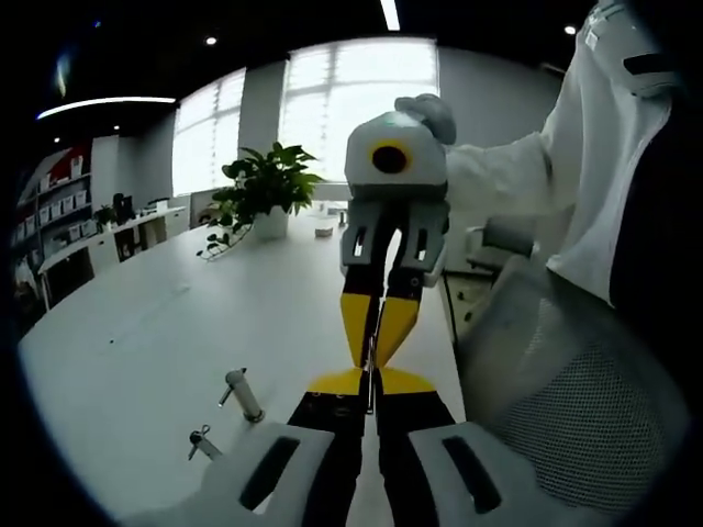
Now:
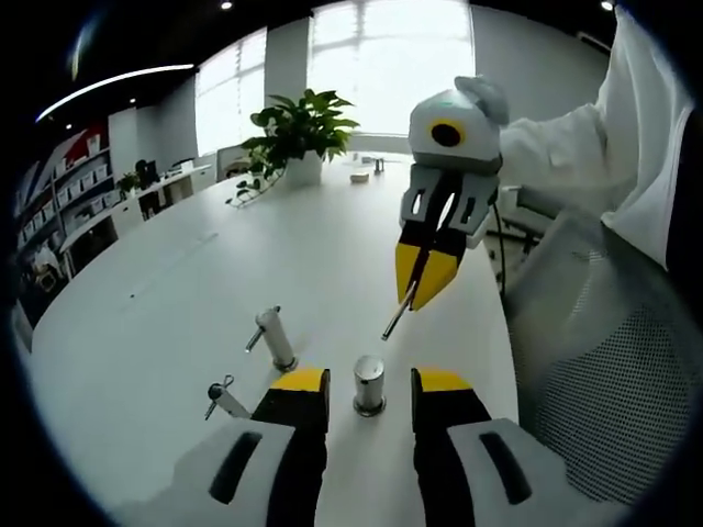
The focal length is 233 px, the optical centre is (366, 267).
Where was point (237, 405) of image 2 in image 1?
[214, 450]
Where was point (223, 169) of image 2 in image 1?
[196, 214]
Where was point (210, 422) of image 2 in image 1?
[193, 461]
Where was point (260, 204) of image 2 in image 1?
[230, 258]
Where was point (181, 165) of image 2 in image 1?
[157, 204]
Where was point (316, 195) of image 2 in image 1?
[282, 250]
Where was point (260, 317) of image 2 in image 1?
[229, 377]
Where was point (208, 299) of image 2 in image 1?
[182, 353]
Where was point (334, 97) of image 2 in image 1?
[300, 151]
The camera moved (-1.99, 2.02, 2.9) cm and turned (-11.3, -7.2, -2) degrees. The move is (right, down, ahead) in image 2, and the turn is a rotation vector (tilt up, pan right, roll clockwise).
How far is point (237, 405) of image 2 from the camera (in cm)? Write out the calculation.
In image 1: (214, 450)
Lens distortion: too large to triangulate
Estimated depth ~ 12.6 cm
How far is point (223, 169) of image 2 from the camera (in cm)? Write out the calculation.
In image 1: (196, 214)
Lens distortion: too large to triangulate
Estimated depth ~ 159.1 cm
